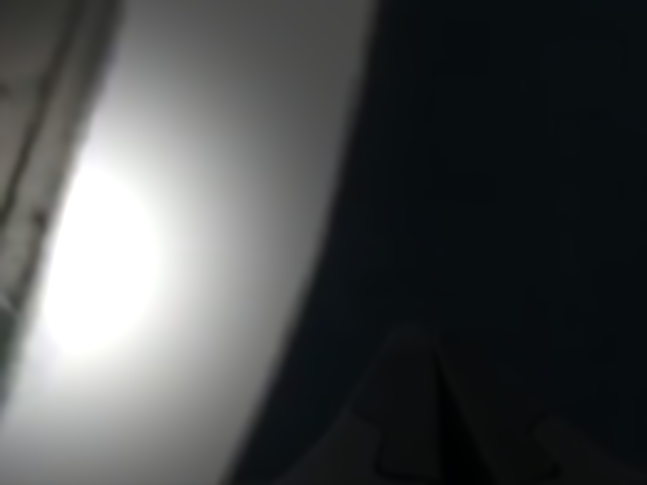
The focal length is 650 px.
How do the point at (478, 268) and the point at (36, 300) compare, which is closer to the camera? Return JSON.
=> {"value": "point at (478, 268)"}
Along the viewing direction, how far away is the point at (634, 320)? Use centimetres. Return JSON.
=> {"value_cm": 18.9}
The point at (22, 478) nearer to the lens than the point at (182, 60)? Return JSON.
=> {"value": true}
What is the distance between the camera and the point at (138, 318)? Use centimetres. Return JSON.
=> {"value_cm": 30.7}
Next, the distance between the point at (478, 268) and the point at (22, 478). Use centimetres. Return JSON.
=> {"value_cm": 22.1}
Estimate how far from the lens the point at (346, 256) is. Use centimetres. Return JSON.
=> {"value_cm": 24.9}
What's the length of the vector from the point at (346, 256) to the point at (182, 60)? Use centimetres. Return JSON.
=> {"value_cm": 22.2}
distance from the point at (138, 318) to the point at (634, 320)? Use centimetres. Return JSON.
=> {"value_cm": 21.5}
